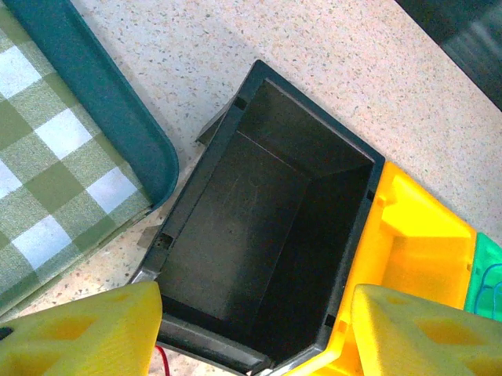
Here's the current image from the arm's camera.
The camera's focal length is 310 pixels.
- Looking from the gripper camera, is the yellow bin at <416, 248> or the black bin at <249, 256> the one farther from the fingertips? Return JSON.
- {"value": "yellow bin"}
- In this photo, would you say the teal tray at <52, 23> is down or up from the black bin at <249, 256>? Return JSON.
- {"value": "up"}
- Direction check: does moving the teal tray at <52, 23> to the black bin at <249, 256> mean going left or right in the image? Return JSON.
- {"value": "right"}
